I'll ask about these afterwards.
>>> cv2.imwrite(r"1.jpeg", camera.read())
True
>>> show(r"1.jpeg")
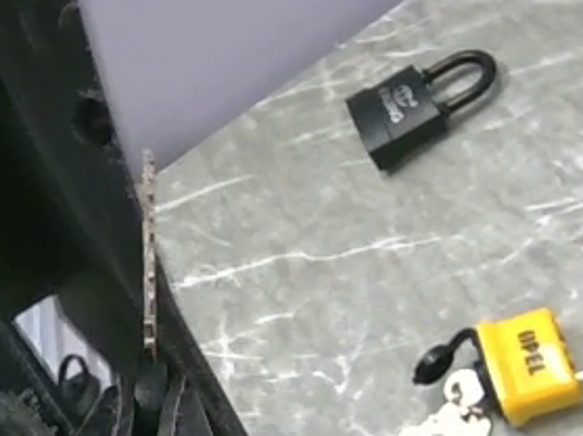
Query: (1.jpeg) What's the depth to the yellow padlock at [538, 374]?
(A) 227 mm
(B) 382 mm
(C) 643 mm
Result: (B) 382 mm
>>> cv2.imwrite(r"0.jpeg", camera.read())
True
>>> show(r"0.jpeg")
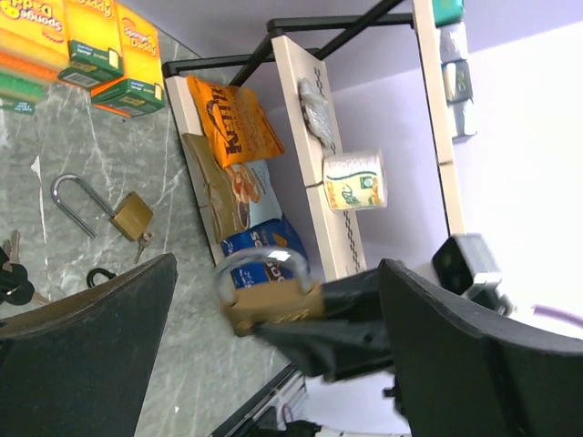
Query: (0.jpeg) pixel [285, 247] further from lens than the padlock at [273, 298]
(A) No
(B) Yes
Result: (B) Yes
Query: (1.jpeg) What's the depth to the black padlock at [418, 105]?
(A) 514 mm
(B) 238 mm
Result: (A) 514 mm
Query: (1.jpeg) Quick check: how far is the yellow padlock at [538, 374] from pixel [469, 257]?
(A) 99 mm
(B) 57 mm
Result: (A) 99 mm
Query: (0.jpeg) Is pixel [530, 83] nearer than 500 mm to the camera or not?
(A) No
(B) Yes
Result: (A) No
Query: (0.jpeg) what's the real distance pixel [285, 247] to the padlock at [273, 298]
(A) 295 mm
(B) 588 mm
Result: (B) 588 mm
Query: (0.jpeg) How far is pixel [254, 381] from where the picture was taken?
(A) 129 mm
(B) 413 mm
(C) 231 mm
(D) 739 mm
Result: (D) 739 mm
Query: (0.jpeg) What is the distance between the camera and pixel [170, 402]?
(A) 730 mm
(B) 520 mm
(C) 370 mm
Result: (B) 520 mm
